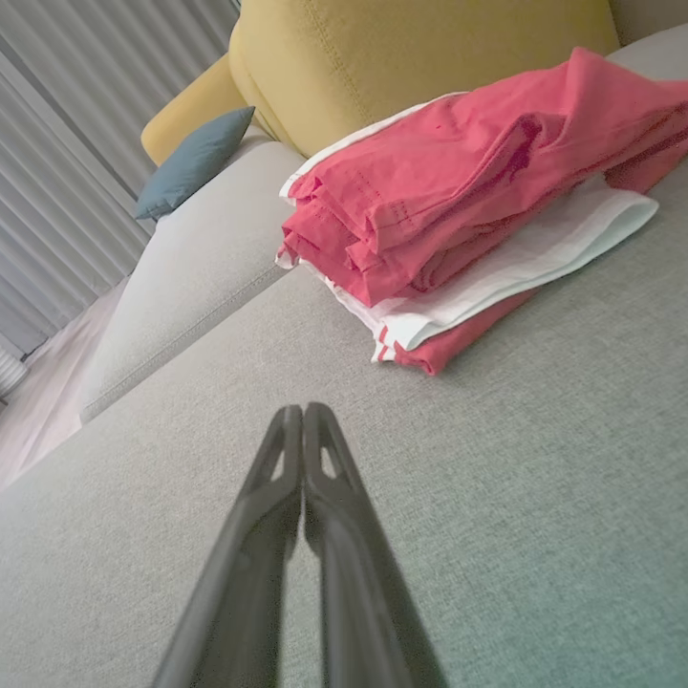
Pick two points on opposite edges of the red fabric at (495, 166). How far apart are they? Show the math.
Physical span ≈ 21.2 cm
Endpoints: (300, 256), (683, 81)
Span in the image = √((683 - 300)² + (256 - 81)²) = 421 px
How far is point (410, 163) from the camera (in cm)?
22.6
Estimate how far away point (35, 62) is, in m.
3.066
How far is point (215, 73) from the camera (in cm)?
249.6
